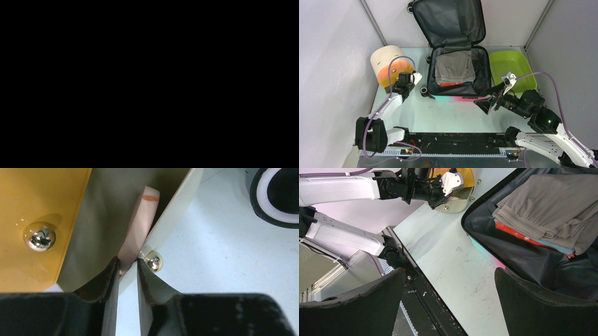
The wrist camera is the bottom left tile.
- How far should you strafe to line up with the black suitcase wheel at [279, 188]?
- 10.4 cm right.
- Robot self-check: advance 4 cm in gripper direction; still short of the black suitcase wheel at [279, 188]? Return a boolean.
- False
